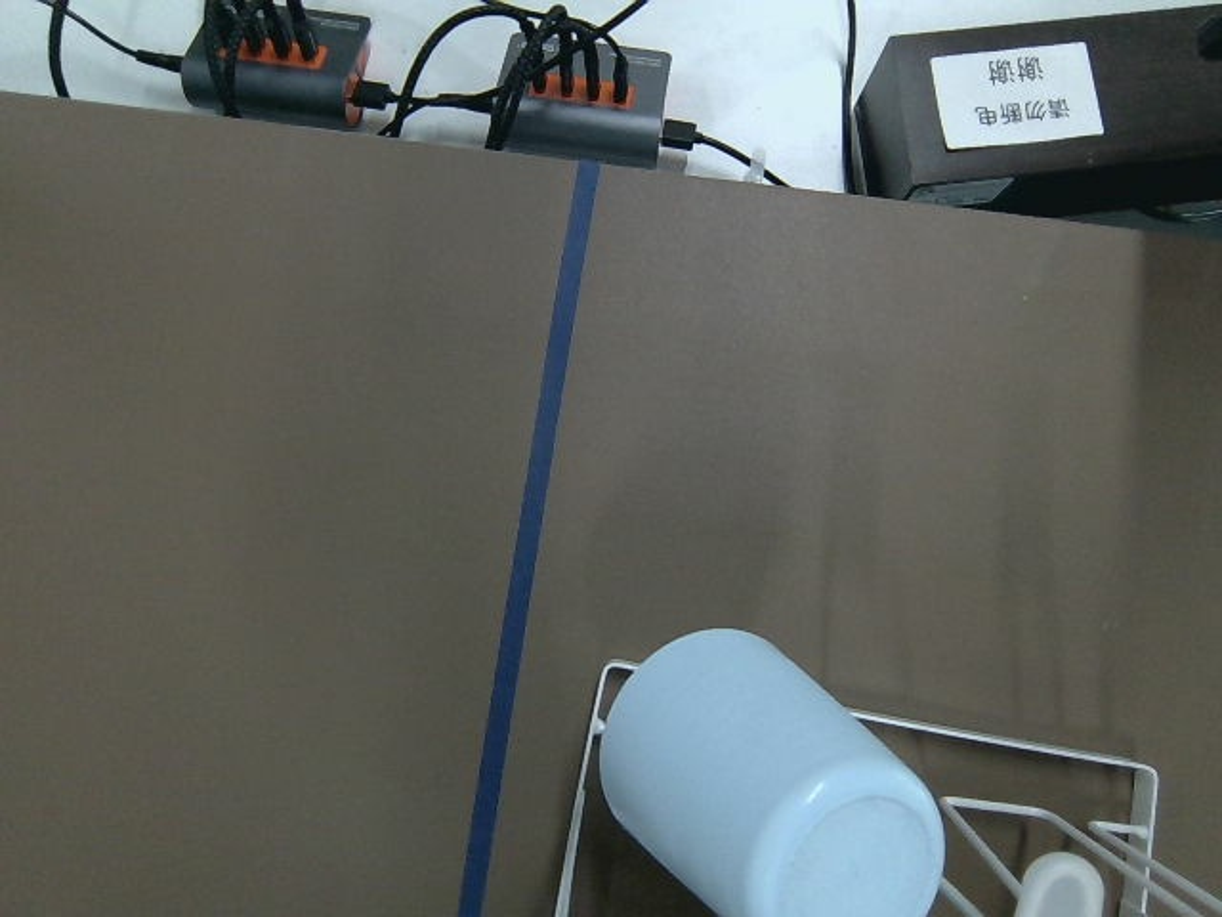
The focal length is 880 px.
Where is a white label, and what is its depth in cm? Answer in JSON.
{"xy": [1007, 96], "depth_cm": 44.1}
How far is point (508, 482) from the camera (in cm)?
38.5
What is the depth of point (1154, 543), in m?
0.38
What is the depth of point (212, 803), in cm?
36.8
